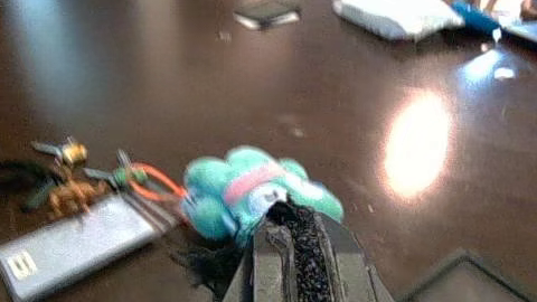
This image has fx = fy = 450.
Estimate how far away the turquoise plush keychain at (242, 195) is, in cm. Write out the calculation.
True size ~ 7.6 cm
Edges: (184, 212), (308, 178)
Apparent size = sqrt((308 - 184)**2 + (212 - 178)**2) = 129 px
Depth = focal length * true size / apparent size = 450 * 7.6 / 129 = 26.5 cm
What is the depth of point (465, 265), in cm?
26.1
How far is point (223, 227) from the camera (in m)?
0.253
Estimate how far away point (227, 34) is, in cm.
57.3
